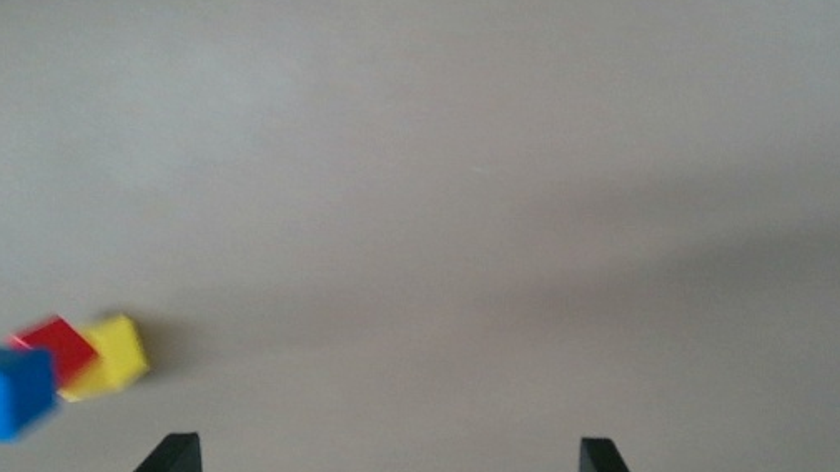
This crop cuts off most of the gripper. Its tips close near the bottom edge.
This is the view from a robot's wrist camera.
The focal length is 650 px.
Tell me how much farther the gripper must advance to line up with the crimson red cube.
approx. 0.329 meters
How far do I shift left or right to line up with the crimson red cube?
left by 0.286 meters
